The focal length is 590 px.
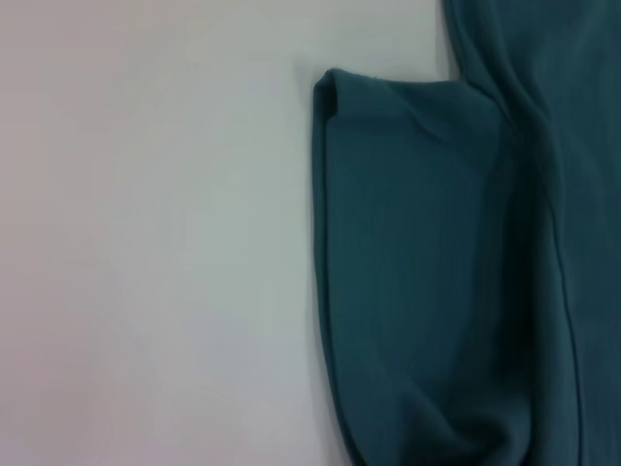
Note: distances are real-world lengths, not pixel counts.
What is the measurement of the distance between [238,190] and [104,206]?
44 mm

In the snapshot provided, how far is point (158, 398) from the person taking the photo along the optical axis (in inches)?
6.75

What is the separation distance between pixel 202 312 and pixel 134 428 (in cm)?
3.8

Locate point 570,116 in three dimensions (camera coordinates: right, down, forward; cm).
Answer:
(12.6, -5.7, 28.3)

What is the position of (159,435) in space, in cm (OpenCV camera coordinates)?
(-4.1, 5.6, 16.8)

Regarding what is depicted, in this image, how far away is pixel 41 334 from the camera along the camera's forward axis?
6.45 inches

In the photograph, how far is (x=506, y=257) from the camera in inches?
9.48

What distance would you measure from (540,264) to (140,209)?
154mm

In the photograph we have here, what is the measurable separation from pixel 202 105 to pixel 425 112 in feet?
0.308

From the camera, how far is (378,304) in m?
0.212

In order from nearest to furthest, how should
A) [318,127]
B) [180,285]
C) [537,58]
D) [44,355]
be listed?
[44,355], [180,285], [318,127], [537,58]

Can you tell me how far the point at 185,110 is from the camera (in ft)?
0.669

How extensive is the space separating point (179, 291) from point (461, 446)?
11.1 cm

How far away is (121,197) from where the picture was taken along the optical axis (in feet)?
0.607

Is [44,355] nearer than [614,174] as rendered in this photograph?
Yes

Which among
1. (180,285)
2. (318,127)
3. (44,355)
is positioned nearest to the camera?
(44,355)

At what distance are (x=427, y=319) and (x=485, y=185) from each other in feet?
0.224

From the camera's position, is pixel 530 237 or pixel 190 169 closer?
pixel 190 169

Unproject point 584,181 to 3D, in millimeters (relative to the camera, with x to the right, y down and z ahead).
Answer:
(129, -26, 275)

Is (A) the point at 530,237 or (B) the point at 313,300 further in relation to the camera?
(A) the point at 530,237

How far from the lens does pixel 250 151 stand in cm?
21.0

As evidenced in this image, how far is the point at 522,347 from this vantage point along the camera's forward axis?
230 mm

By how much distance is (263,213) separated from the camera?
0.670 feet
